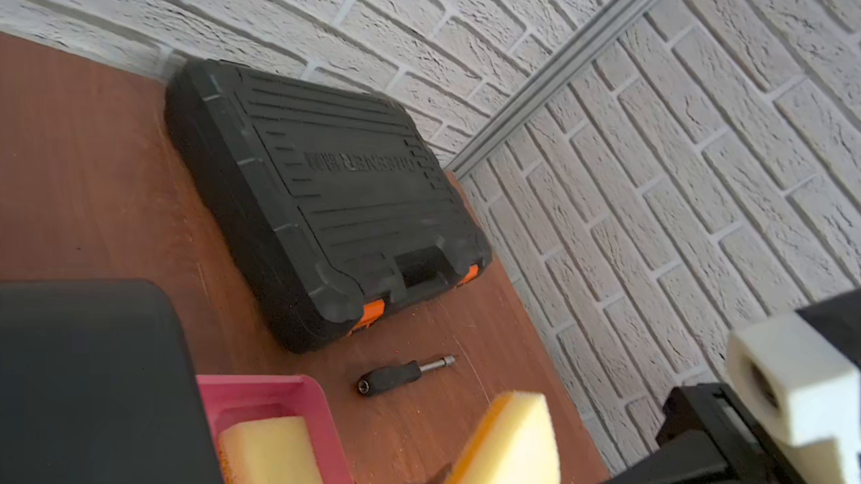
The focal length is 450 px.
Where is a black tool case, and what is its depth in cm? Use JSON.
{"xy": [347, 225], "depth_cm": 43.5}
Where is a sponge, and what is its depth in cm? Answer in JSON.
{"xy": [266, 452], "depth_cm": 29.3}
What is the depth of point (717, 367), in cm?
66.7
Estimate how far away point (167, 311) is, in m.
0.165
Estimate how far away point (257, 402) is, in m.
0.332
